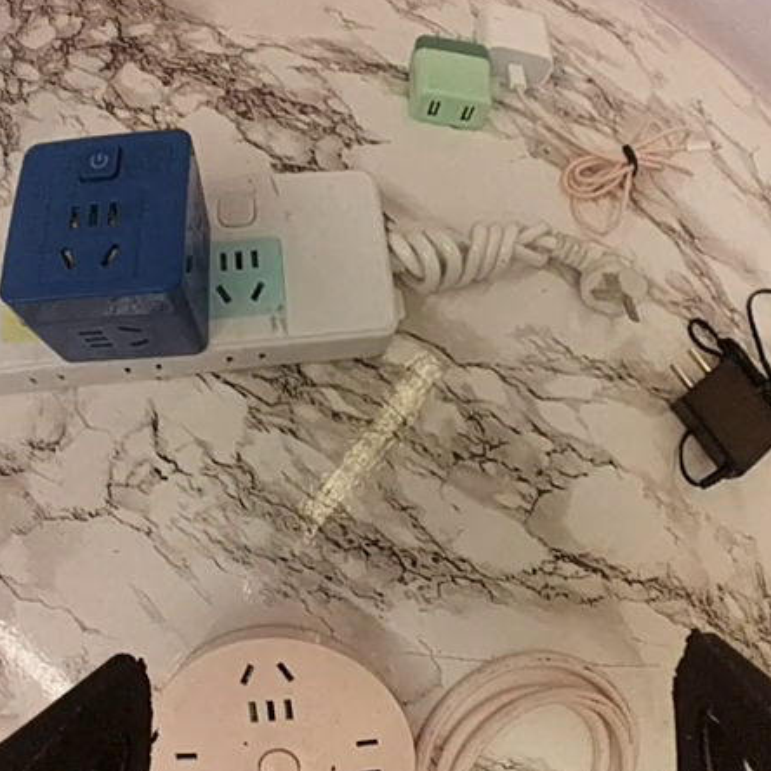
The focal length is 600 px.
Q1. Splitting the photo down the middle, which half would be safe to throw away if the power button at x=98, y=164 is needed, right or left?
A1. right

Q2. If the camera image were mistakenly flipped horizontally, would the power button at x=98, y=164 appear to the left or right of the gripper?
A2. right

